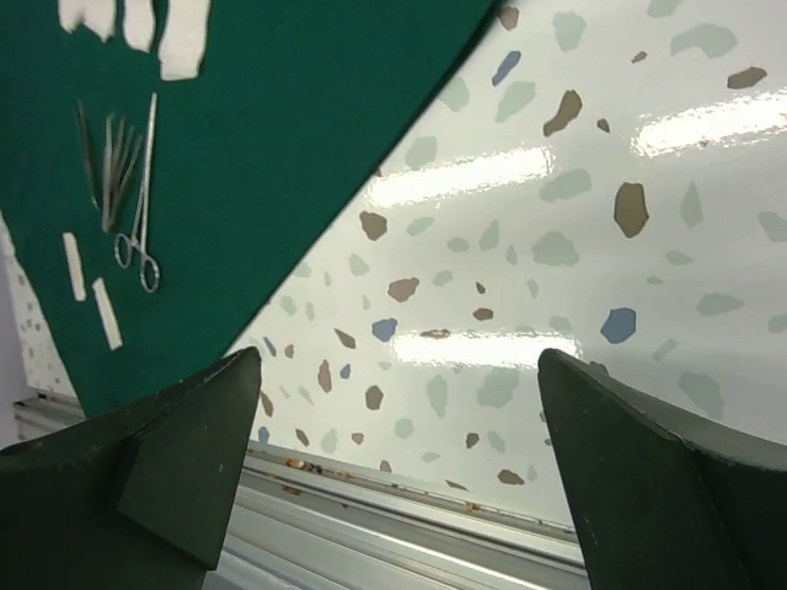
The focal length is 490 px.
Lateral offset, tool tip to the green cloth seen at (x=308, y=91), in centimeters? For the green cloth seen at (x=308, y=91): 5.3 cm left.
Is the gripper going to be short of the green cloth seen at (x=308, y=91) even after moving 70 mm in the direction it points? yes
